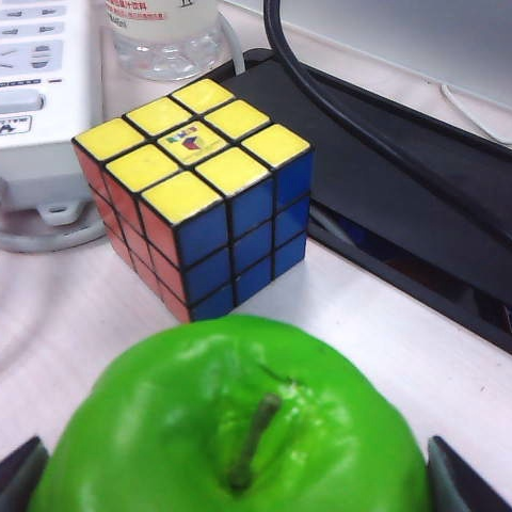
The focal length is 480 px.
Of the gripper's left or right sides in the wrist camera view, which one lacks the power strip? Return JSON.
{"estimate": "right"}

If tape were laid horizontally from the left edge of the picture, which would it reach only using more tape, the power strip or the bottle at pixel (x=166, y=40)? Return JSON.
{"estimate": "the bottle"}

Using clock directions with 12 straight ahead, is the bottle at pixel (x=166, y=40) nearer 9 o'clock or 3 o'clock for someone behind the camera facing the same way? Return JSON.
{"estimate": "9 o'clock"}

